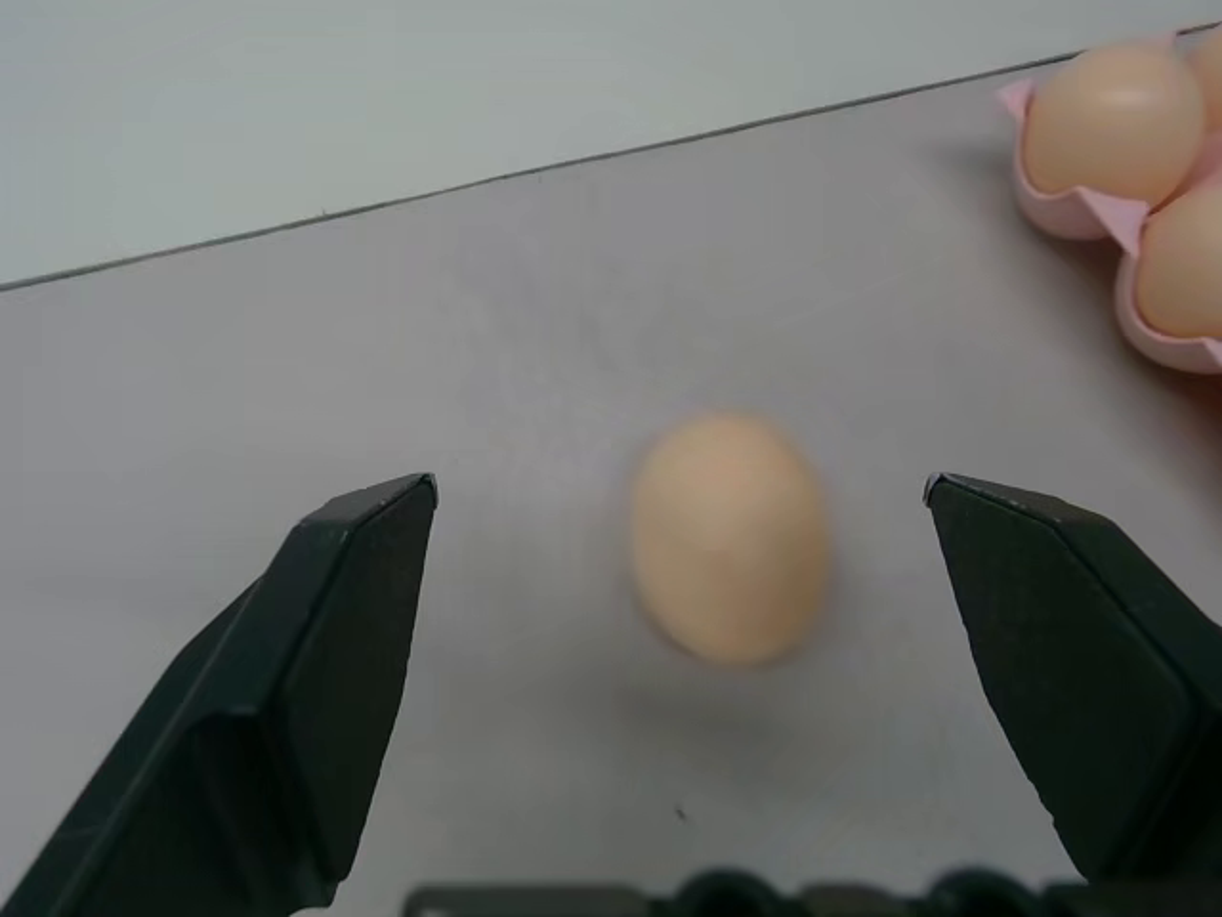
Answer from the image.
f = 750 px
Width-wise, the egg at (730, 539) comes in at 4 centimeters.
